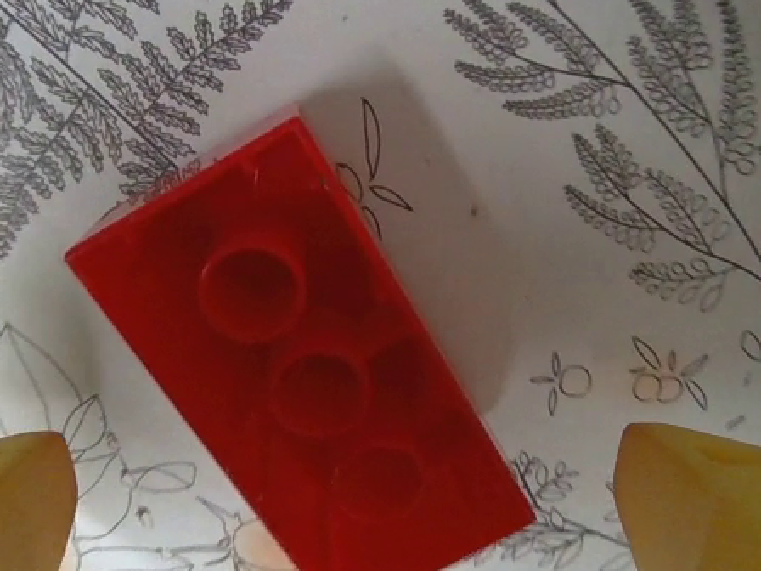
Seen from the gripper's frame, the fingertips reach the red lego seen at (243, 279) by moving 13 mm to the left, 27 mm up and 4 mm forward.
